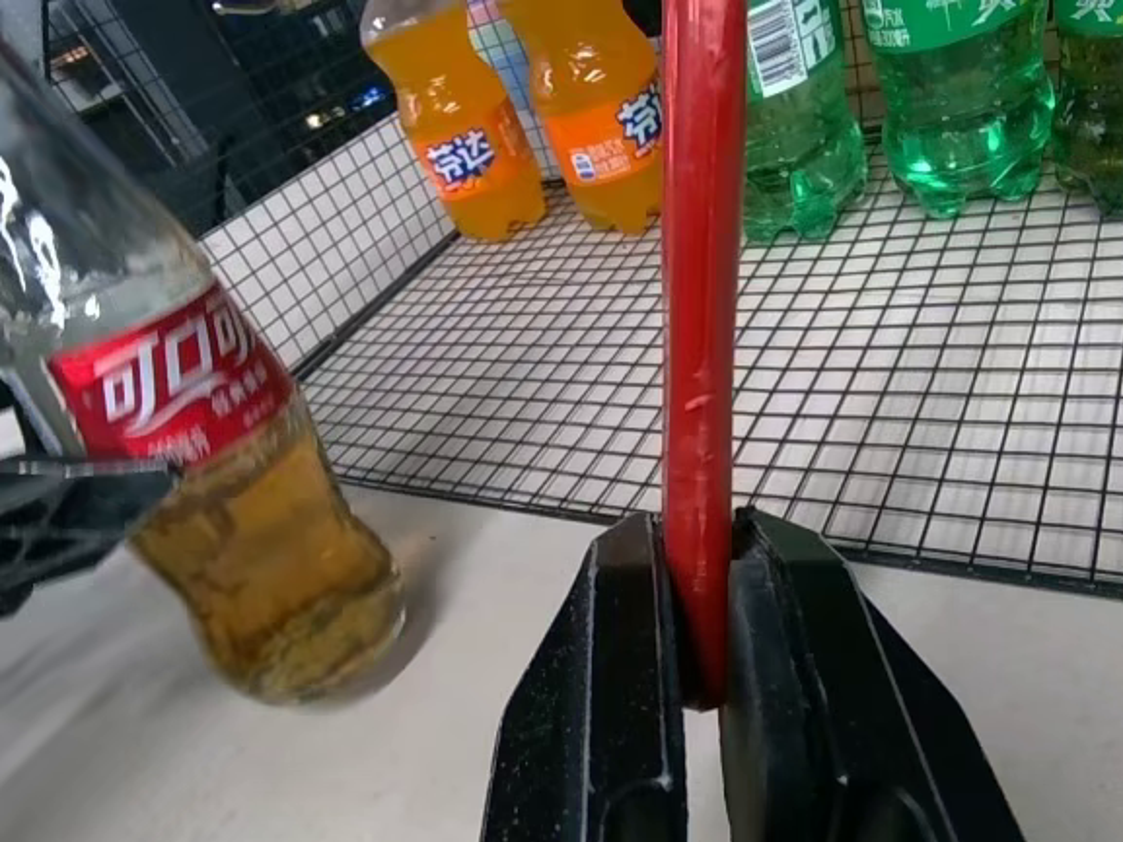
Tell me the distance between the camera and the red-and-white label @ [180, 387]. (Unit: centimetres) 16.9 cm
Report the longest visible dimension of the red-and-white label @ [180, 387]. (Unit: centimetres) 4.6 cm
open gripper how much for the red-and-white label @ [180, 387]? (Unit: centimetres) 3.1 cm
